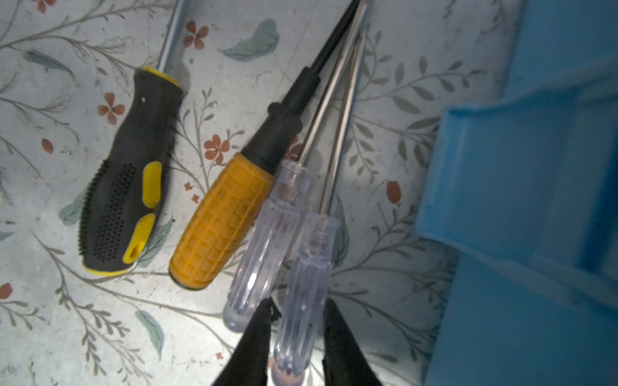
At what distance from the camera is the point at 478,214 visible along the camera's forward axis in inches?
2.76

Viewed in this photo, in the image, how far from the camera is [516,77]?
79 mm

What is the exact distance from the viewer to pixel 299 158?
0.096 metres

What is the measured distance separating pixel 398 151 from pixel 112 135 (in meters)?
0.138

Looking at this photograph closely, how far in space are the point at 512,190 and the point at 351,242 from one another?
57 millimetres

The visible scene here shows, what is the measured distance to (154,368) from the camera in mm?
116

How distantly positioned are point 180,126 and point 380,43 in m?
0.097

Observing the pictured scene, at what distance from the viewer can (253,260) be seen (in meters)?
0.093

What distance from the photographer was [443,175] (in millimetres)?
83

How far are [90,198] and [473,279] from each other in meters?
0.150

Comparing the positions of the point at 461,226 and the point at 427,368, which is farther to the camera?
the point at 427,368

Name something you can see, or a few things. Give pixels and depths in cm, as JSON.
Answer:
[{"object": "blue case", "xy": [535, 200], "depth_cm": 5.4}]

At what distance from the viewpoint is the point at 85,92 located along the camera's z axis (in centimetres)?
10.9

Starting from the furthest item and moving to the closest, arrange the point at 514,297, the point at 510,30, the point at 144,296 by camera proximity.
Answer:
the point at 144,296, the point at 510,30, the point at 514,297

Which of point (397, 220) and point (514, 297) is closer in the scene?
point (514, 297)

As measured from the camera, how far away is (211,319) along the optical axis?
110mm

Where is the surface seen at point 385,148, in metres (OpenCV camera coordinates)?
(0.038, -0.016, 0.094)

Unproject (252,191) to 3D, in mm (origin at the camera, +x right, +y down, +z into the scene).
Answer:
(-18, 1, 86)
